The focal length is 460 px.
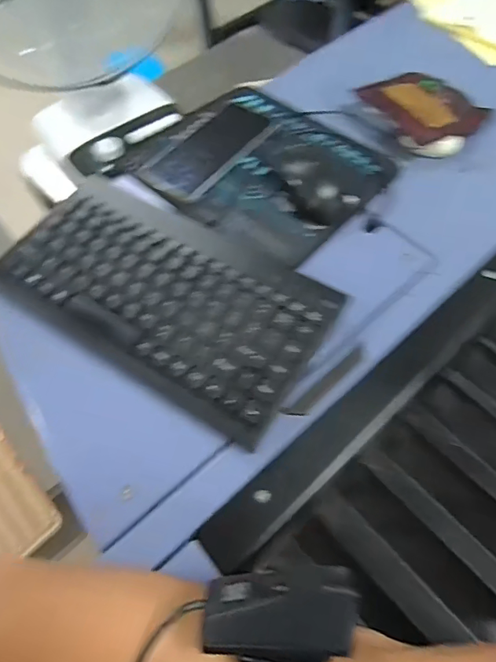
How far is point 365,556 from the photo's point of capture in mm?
324

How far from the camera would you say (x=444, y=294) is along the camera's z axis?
40.2 cm

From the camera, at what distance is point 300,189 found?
461 millimetres

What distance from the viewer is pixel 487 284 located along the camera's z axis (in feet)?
1.320

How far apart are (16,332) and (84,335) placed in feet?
0.195

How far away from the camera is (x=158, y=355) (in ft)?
1.206

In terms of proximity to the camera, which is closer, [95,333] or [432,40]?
[95,333]

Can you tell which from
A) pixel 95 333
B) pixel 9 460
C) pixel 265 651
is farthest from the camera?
pixel 9 460

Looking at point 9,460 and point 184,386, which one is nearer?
point 184,386

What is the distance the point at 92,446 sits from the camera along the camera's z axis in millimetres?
356

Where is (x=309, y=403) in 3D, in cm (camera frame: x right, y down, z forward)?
(4.7, 5.5, 35.8)

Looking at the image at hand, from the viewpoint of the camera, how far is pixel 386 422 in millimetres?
355

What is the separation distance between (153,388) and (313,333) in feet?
0.430

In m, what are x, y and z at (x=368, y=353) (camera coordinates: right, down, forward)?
(0.100, 0.018, 0.380)

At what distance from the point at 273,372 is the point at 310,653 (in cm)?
17.7

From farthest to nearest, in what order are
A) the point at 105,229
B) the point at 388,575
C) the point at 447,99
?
the point at 447,99 → the point at 105,229 → the point at 388,575

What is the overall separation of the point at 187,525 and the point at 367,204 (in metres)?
0.335

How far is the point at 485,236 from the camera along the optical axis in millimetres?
430

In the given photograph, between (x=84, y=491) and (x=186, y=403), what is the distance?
9.2 cm

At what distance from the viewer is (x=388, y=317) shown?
398mm

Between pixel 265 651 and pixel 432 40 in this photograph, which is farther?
pixel 432 40

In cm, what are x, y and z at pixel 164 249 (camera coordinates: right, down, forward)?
(-7.3, -7.3, 41.4)

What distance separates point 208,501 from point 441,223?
333 mm
